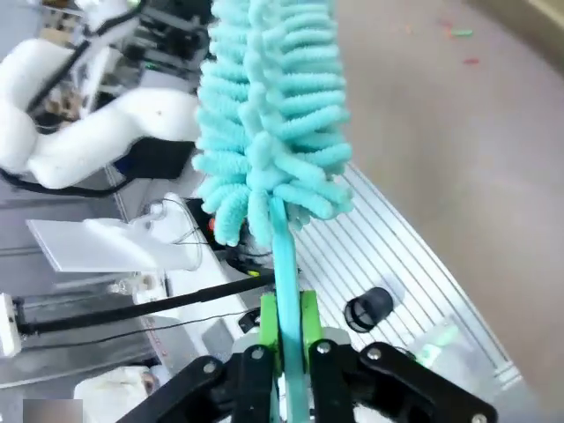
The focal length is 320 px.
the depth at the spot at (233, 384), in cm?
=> 9.6 centimeters
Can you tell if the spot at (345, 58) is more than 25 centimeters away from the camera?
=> yes
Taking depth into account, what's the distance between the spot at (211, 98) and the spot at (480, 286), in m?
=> 0.483 meters
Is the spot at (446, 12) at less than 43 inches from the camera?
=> yes
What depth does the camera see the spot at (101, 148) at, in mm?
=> 548 millimeters
